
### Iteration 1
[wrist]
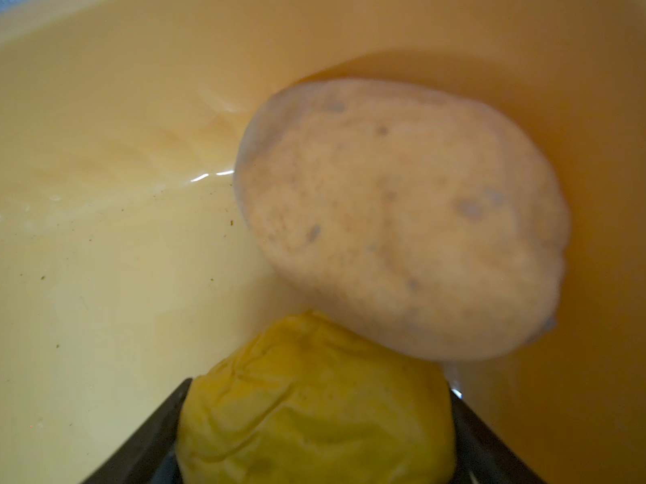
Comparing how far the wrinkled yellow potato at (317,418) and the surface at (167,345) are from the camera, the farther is the surface at (167,345).
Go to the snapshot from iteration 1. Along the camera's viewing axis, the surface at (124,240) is 0.13 metres out.

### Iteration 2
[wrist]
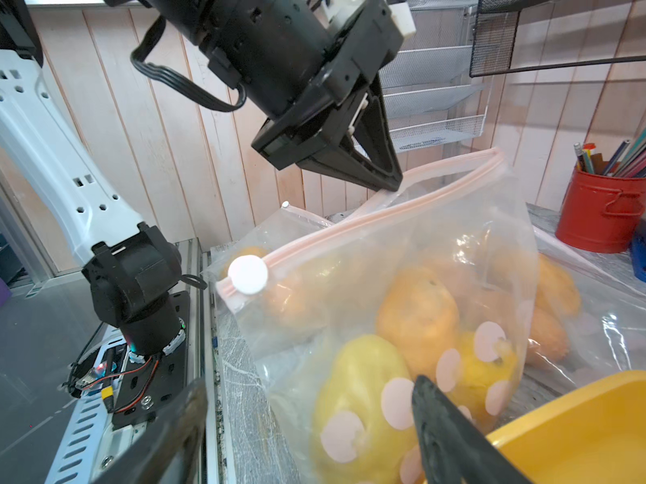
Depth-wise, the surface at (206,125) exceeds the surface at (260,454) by 0.33 metres.
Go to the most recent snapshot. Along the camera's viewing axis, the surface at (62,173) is 0.24 metres out.
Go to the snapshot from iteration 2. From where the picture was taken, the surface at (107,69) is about 0.47 metres away.

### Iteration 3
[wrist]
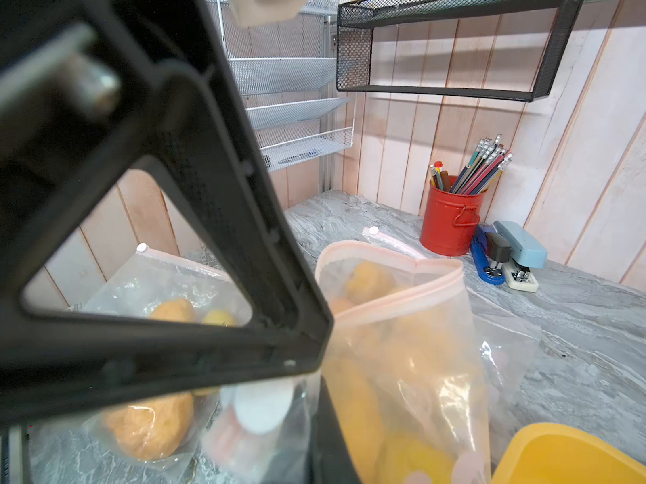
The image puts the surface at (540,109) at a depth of 0.48 metres.
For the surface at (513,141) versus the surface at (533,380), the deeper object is the surface at (513,141).
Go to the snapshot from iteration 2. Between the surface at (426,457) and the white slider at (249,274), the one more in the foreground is the surface at (426,457).
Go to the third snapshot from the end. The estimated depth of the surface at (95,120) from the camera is 0.09 metres.
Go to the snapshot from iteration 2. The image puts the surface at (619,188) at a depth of 0.42 metres.
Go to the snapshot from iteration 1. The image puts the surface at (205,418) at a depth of 0.06 metres.
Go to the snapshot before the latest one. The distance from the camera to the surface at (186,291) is 0.45 metres.
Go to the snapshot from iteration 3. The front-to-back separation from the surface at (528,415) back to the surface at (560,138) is 0.18 metres.
